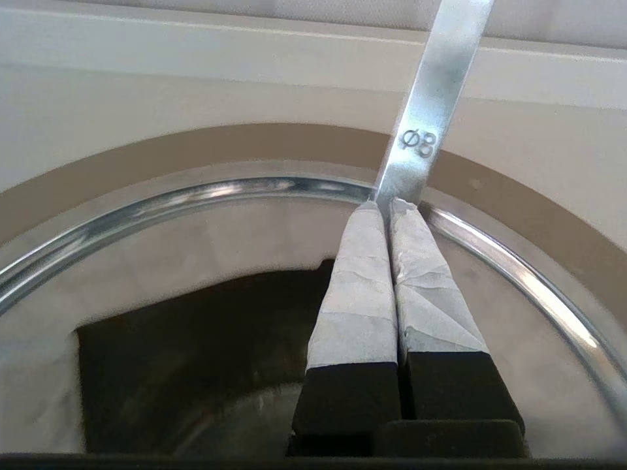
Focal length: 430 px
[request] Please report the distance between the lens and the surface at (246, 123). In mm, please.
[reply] I'd estimate 222mm.
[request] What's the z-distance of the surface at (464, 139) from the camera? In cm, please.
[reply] Looks like 23.2cm.
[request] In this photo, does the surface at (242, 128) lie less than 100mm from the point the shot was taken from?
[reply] no
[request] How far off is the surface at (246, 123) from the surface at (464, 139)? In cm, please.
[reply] About 11.9cm.
